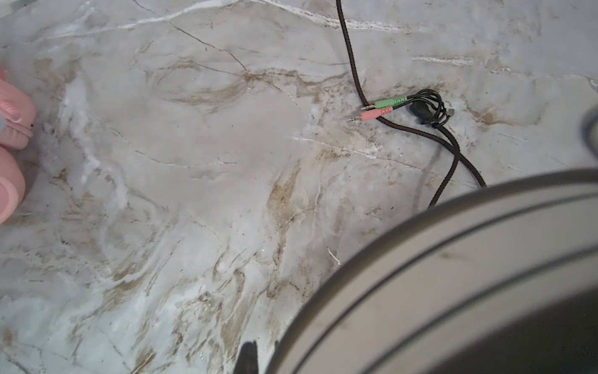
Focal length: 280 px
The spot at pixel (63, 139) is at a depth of 26.3 centimetres.
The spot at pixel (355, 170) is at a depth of 29.3 centimetres.
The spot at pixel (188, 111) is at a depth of 28.6 centimetres.
